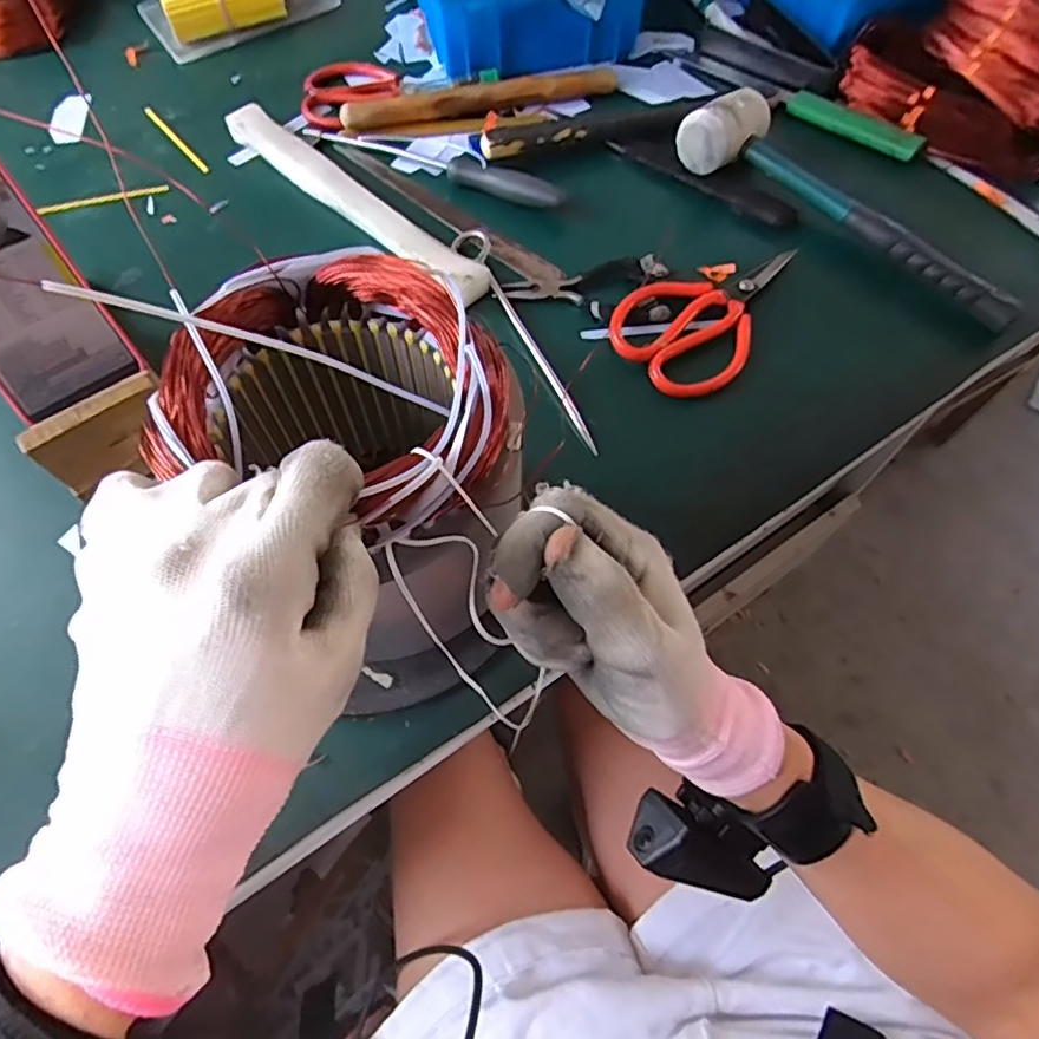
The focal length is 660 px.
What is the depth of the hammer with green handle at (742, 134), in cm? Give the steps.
Opposite edges: (679, 125), (1020, 306)
Actual size ≈ 29.2 cm
Size in pixels = √((1020 - 679)² + (306 - 125)²) = 386 px
Distance = focal length × actual size / size in pixels = 660 × 29.2 / 386 = 49.9 cm
